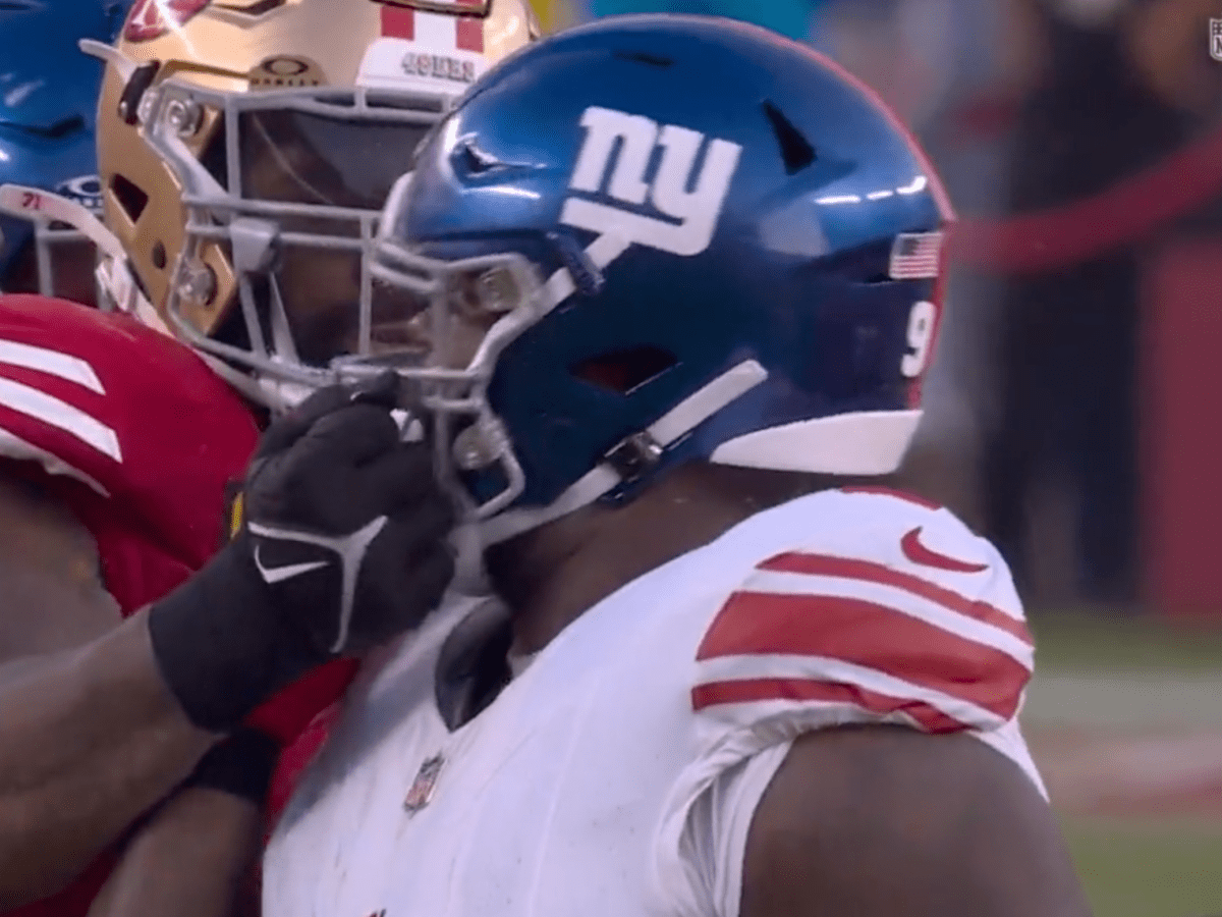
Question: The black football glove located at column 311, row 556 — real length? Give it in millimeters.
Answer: 222mm end to end.

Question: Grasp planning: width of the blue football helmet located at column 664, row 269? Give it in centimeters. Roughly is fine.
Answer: Around 24cm across.

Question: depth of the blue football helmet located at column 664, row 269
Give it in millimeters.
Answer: I'd estimate 1791mm.

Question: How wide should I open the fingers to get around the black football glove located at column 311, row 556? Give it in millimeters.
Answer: 114mm, roughly.

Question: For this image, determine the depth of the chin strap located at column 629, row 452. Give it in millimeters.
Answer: Roughly 1804mm from the viewpoint.

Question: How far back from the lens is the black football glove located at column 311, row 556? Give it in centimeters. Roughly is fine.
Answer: Around 183cm.

